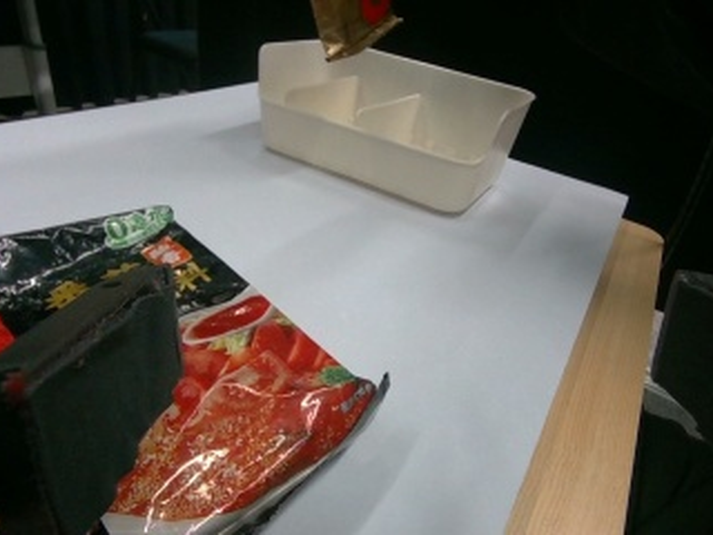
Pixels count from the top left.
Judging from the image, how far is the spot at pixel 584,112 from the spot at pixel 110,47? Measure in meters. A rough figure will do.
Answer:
Estimated: 2.31m.
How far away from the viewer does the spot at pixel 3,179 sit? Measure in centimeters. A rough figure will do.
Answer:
Around 35cm.
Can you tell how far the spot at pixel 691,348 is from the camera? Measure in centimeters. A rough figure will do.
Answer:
I'd estimate 8cm.
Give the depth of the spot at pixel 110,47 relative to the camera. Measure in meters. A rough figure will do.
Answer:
Roughly 2.24m from the viewpoint.
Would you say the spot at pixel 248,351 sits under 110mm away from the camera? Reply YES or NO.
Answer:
NO.
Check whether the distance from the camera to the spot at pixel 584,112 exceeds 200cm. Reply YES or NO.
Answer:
NO.
